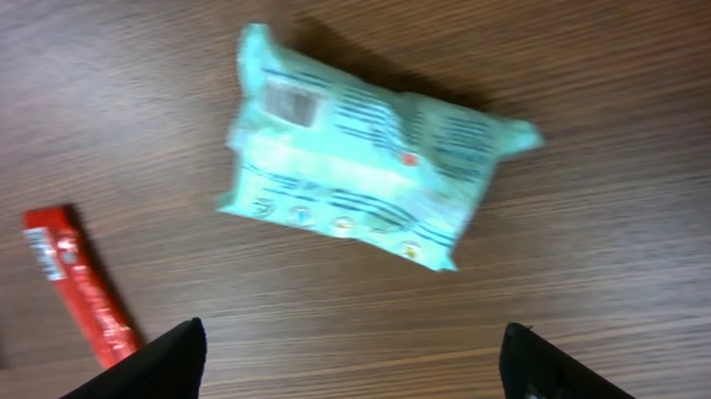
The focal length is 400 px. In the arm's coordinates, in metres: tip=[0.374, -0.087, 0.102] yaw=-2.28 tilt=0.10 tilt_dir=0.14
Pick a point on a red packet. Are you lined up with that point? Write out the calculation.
Red packet: at (54, 238)
Where the gripper would land: (367, 209)
Gap right in the picture ≈ -0.184 m
Gap up in the picture ≈ -0.039 m
Picture right, in the arm's axes = (cos(yaw), sin(yaw)) = (cos(-2.28), sin(-2.28)) = (-0.651, -0.759)
Picture up, in the arm's axes = (-sin(yaw), cos(yaw)) = (0.759, -0.651)
Move = gap right · picture right + gap up · picture up = -0.184 · (-0.651, -0.759) + (-0.039) · (0.759, -0.651) = (0.090, 0.165) m
Target = tip + move = (0.374, -0.087) + (0.090, 0.165) = (0.464, 0.078) m
Distance to move = √(0.090² + 0.165²) = 0.188 m
Lined up (within 0.02 m)? 0.188 ≥ 0.02, so no
